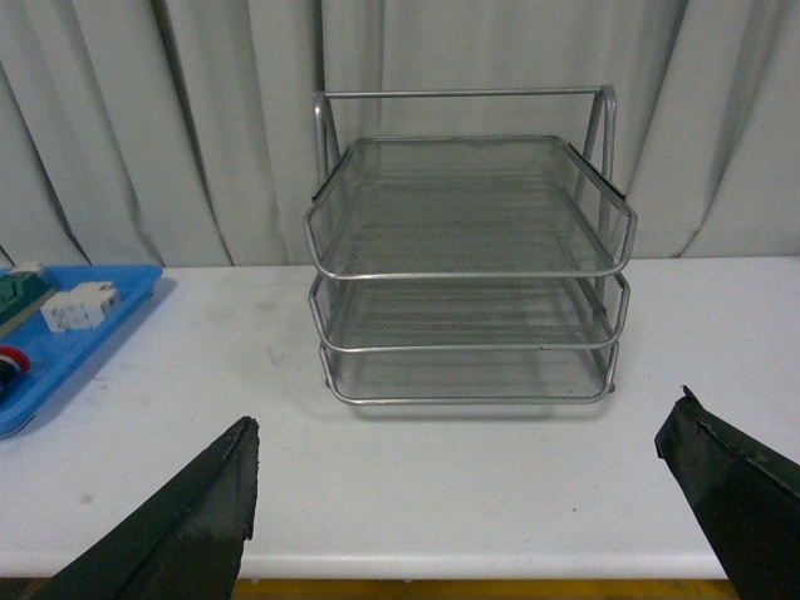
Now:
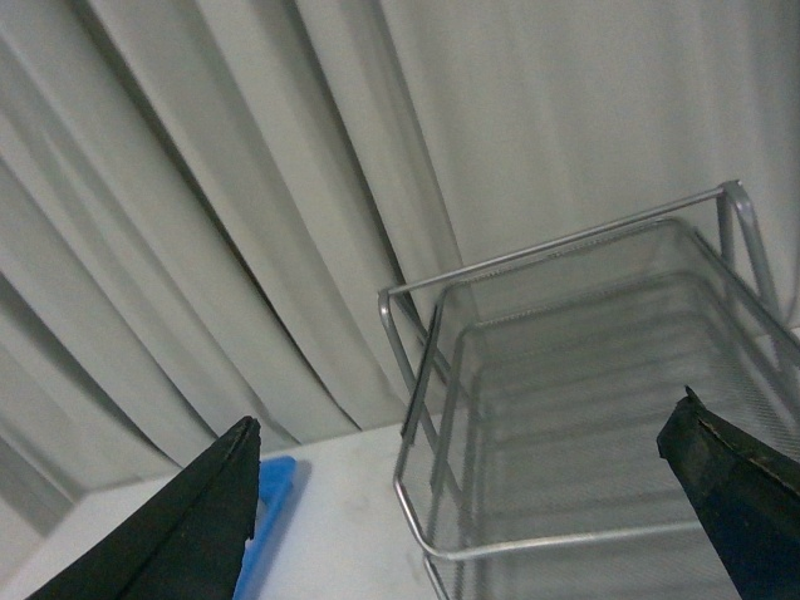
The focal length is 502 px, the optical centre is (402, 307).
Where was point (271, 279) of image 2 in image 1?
[194, 70]
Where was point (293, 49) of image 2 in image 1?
out of view
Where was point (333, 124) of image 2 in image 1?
out of view
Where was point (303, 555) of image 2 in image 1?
[159, 340]
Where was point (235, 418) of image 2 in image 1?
[102, 219]
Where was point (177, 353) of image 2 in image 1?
[56, 125]
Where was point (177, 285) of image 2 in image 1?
[84, 41]
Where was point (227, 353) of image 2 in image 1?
[118, 140]
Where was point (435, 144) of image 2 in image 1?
out of view
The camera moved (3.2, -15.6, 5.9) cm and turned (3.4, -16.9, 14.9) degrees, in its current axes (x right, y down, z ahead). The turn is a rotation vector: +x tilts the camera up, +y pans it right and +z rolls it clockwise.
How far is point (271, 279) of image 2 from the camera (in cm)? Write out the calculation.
Same point in image 1: (194, 70)
Lens distortion: small
Without the rotation = (194, 70) rotated by (-3.4, 16.9, -14.9) degrees = (311, 160)
Parallax in y = 160 - 279 = -119 px
Pixels from centre = 160 - 307 = -147 px
Depth = (focal length * move down - pixels from centre * move ahead) / parallax = (502 * (-15.6) - (-147) * 5.9) / (-119) = (-7831.2 - (-867.3)) / (-119) = -6963.9 / (-119) = 58.5 cm
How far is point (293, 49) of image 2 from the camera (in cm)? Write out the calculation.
Same point in image 1: out of view, so can't triangulate
Depth by eye: about 45.9 cm
